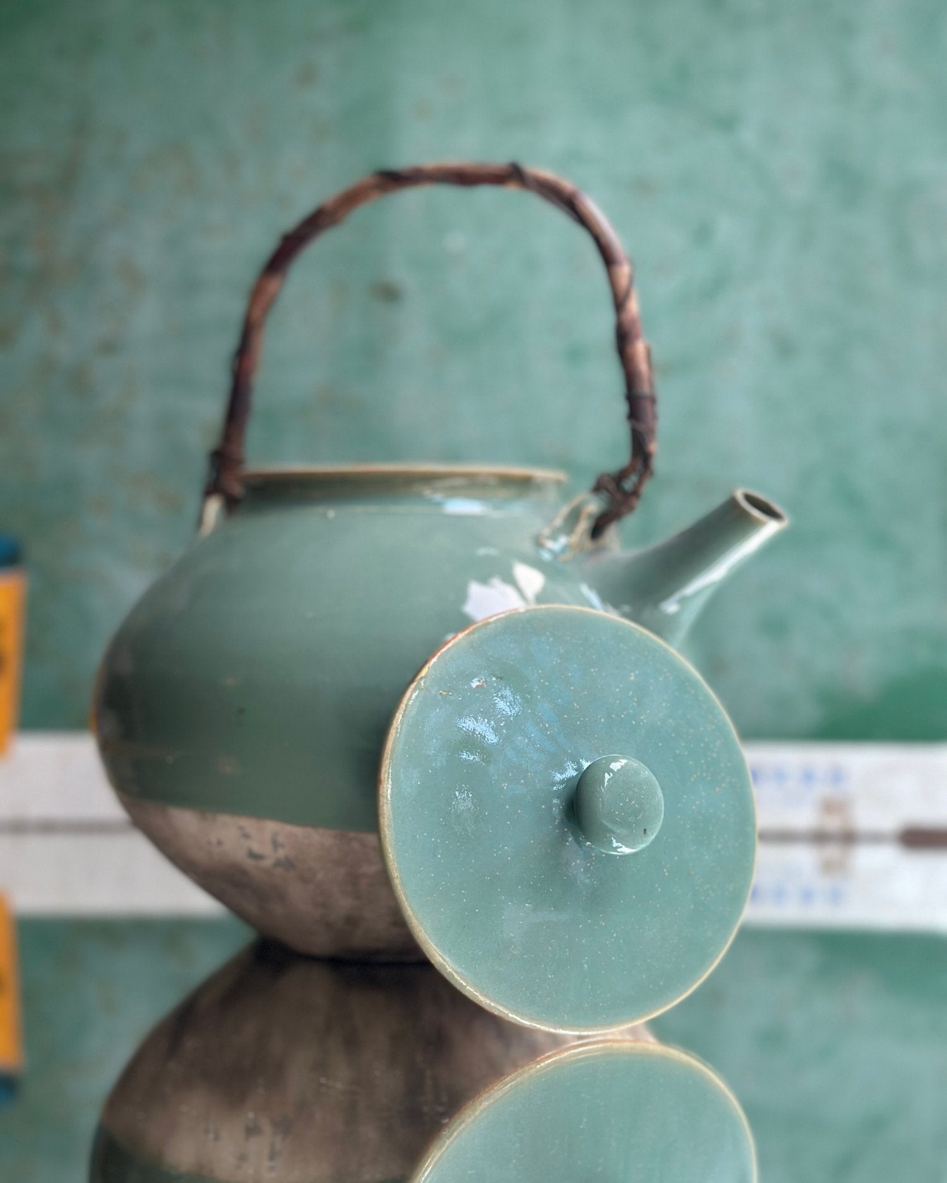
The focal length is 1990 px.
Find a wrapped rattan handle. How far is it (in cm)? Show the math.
Location: (454, 174)
Edge pixels: (245, 316), (639, 323)
Size in pixels = sqrt((639 - 245)^2 + (323 - 316)^2) = 394 px
Real size: about 10.7 cm
Distance from the camera = focal length * real size / size in pixels = 1990 * 10.7 / 394 = 54.0 cm
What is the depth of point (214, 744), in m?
0.499
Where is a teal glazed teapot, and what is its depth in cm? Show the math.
Location: (360, 626)
Edge pixels: (165, 851), (650, 425)
Size in pixels = sqrt((650 - 165)^2 + (851 - 425)^2) = 646 px
Real size: about 16.5 cm
Distance from the camera = focal length * real size / size in pixels = 1990 * 16.5 / 646 = 50.8 cm
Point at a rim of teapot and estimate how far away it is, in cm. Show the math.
Location: (400, 472)
Edge pixels: (246, 472), (566, 474)
Size in pixels = sqrt((566 - 246)^2 + (474 - 472)^2) = 320 px
Real size: about 8.5 cm
Distance from the camera = focal length * real size / size in pixels = 1990 * 8.5 / 320 = 52.9 cm
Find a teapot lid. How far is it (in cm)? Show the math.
Location: (567, 819)
Edge pixels: (514, 613), (620, 1024)
Size in pixels = sqrt((620 - 514)^2 + (1024 - 613)^2) = 424 px
Real size: about 9.7 cm
Distance from the camera = focal length * real size / size in pixels = 1990 * 9.7 / 424 = 45.5 cm
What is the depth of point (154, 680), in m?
0.514
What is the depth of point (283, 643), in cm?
49.4
